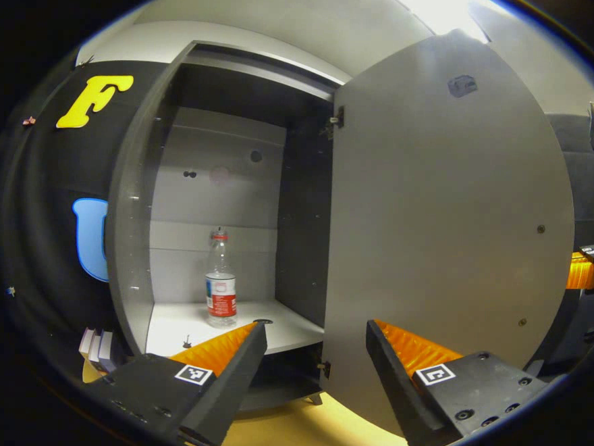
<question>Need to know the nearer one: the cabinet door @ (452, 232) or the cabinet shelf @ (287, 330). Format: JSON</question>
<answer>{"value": "cabinet door"}</answer>
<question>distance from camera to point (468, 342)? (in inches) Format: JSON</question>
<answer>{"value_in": 6.0}</answer>
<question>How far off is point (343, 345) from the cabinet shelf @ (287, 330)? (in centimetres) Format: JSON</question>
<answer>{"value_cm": 12.8}</answer>
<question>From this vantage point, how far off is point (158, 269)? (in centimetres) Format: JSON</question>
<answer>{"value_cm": 46.2}</answer>
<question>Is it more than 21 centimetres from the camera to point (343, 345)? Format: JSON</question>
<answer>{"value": true}</answer>
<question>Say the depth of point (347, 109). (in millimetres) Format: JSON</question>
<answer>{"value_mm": 365}</answer>
